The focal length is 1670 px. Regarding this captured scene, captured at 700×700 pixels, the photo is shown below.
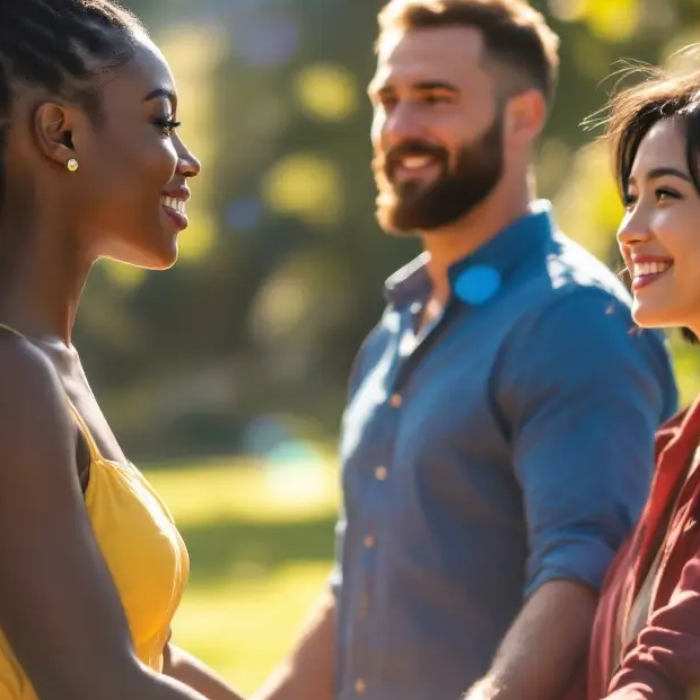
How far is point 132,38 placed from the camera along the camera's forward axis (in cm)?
289

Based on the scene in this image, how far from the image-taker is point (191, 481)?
26.8 meters

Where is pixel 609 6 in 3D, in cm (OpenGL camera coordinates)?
(138, 183, -893)

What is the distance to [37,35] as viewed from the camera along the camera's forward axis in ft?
9.06

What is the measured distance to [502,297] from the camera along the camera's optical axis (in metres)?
4.01

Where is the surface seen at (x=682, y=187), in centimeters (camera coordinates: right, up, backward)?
(60, 29, -302)

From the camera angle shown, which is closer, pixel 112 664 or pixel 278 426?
pixel 112 664

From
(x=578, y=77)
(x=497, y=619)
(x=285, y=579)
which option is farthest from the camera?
(x=578, y=77)

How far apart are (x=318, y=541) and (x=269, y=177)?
14604mm

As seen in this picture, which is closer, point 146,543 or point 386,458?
point 146,543

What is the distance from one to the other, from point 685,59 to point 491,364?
39.0 inches

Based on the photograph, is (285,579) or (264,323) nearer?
(285,579)

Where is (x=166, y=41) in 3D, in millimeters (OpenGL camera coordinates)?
(-1963, 3301, -17884)

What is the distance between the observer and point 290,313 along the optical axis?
1587 inches

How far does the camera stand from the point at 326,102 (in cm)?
1872

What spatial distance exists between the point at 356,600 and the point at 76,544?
5.55ft

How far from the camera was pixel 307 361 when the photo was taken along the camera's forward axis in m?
42.5

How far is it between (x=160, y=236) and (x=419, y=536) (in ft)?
4.12

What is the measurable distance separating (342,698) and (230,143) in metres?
26.0

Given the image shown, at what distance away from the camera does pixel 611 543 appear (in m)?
3.54

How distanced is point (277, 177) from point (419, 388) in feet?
85.2

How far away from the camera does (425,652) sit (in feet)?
12.7

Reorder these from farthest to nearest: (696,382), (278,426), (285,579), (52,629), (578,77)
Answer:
(278,426) → (578,77) → (285,579) → (696,382) → (52,629)
